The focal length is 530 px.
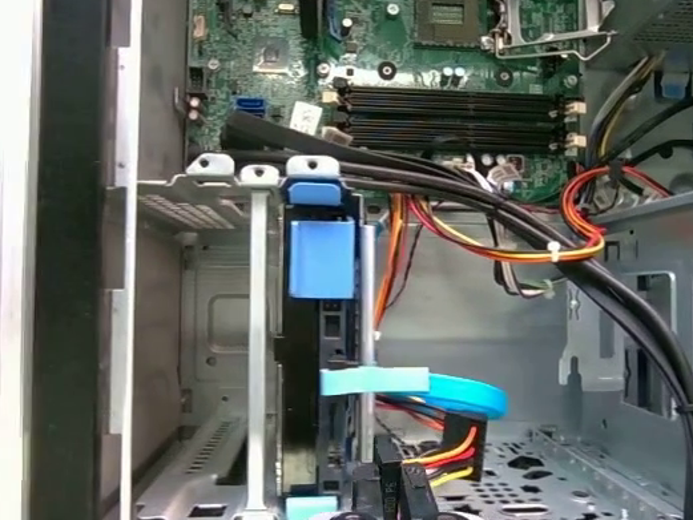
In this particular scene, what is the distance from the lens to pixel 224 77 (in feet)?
1.059

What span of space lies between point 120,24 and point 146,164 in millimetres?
93

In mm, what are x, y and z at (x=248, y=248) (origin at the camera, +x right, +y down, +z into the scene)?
(-61, -7, 332)

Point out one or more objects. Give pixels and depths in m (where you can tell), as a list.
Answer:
- disk (321, 260): 0.179 m
- blue flat cable (416, 386)

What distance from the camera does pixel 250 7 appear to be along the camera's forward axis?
32.4 centimetres

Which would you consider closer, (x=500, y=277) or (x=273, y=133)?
(x=273, y=133)

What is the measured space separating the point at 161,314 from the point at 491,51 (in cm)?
25.5

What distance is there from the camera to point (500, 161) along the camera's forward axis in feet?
1.046

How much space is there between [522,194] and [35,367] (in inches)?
10.91

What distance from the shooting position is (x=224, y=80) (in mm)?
323

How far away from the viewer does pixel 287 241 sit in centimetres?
18.2

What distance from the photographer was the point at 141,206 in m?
0.230

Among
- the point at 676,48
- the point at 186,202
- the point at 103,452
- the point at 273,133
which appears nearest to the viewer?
the point at 103,452

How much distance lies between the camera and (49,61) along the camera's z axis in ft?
0.529

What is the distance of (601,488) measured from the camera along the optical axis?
0.238 m

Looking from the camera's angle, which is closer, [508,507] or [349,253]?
[349,253]

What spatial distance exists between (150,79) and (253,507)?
20.2cm

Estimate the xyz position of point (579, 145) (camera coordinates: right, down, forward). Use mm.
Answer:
(141, -69, 315)
